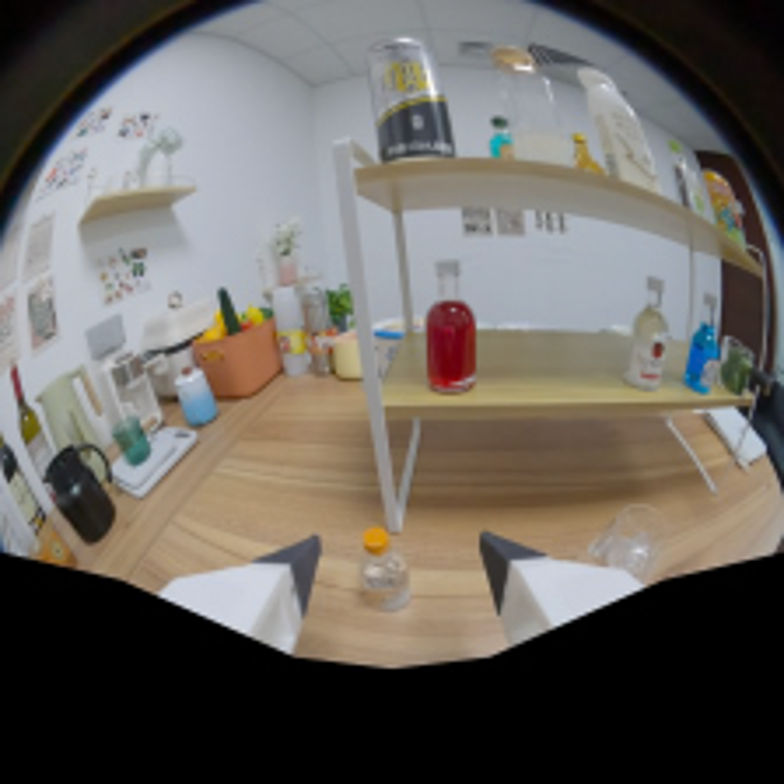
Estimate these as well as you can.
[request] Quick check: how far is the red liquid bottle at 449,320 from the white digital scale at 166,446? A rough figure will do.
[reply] 21 inches
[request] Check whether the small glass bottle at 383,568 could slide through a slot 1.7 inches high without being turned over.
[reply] no
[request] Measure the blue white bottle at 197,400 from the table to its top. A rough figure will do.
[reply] 4 inches
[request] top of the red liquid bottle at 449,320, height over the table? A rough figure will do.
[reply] 10 inches
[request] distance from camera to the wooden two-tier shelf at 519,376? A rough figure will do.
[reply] 10 inches
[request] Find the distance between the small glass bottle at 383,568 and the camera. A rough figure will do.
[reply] 8 inches
